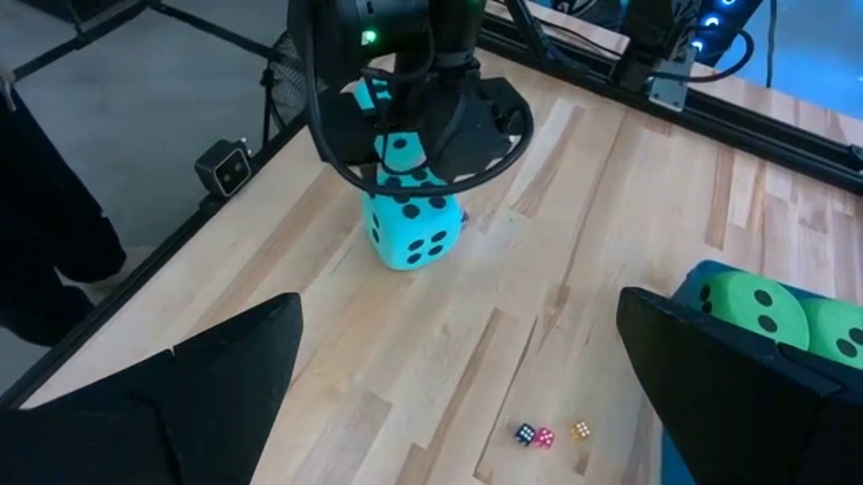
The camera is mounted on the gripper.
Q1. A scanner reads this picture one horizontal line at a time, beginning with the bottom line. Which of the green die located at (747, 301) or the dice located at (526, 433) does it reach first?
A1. the dice

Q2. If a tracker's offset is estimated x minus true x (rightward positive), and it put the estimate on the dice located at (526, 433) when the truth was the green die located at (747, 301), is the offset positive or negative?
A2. negative

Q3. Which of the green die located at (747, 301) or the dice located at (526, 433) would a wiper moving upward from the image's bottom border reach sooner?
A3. the dice

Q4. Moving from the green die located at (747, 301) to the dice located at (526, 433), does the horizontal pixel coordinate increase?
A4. no

